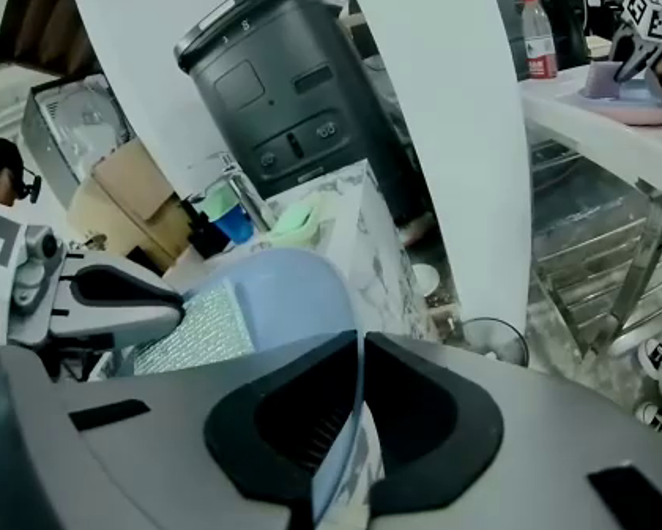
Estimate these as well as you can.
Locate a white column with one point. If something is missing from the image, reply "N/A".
(x=443, y=62)

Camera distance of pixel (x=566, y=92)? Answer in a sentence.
I'd say 255 mm.

